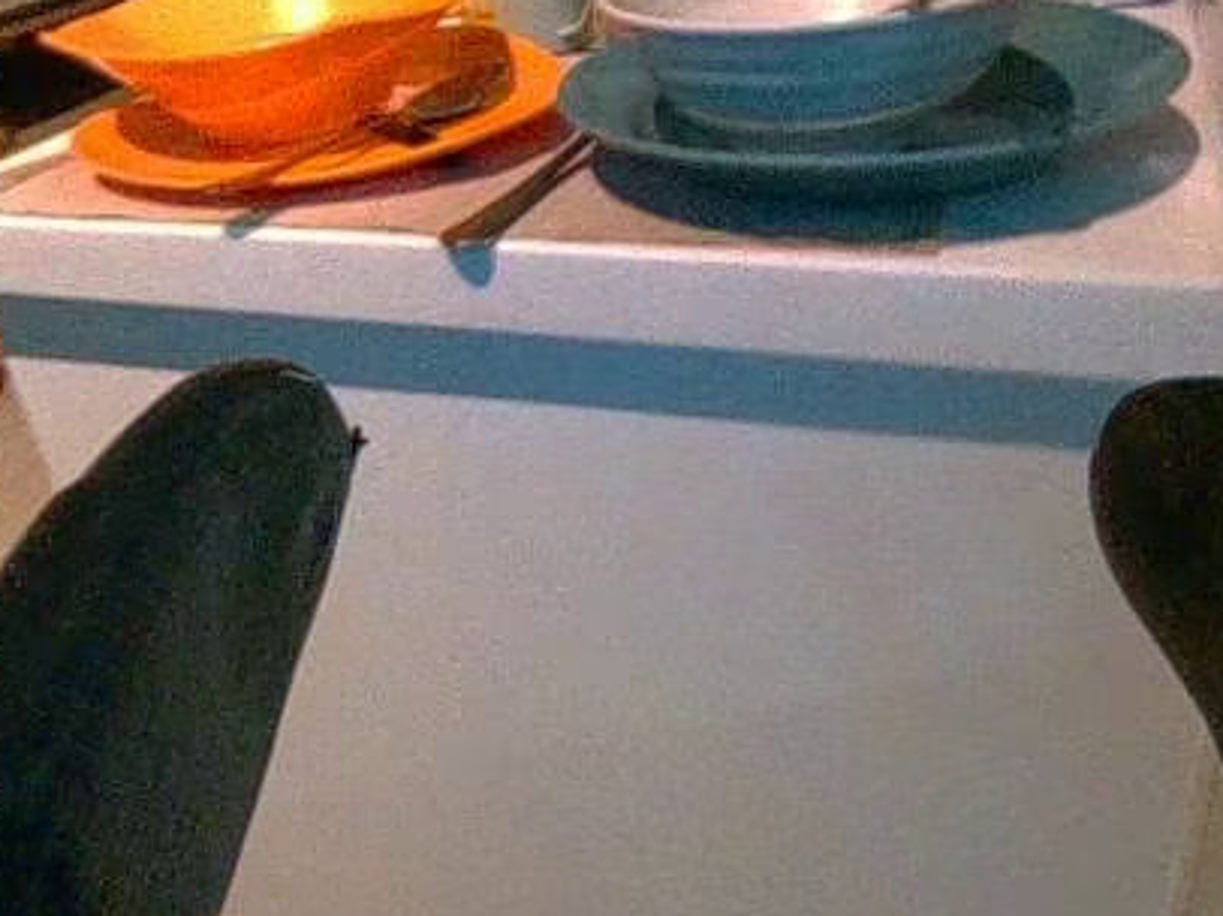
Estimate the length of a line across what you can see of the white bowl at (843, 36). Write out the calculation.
Physical size ≈ 12.3 cm
Endpoints: (641, 55), (1016, 20)
Apparent size = √((1016 - 641)² + (55 - 20)²) = 377 px
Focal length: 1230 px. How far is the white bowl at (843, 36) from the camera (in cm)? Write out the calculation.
Distance = focal length · physical size / apparent size = 1230 · 12.3 / 377 = 40.1 cm
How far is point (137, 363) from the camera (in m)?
0.53
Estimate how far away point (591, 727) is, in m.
0.54
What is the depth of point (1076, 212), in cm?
39.6
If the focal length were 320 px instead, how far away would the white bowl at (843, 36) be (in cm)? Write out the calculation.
Distance = focal length · physical size / apparent size = 320 · 12.3 / 377 = 10.4 cm
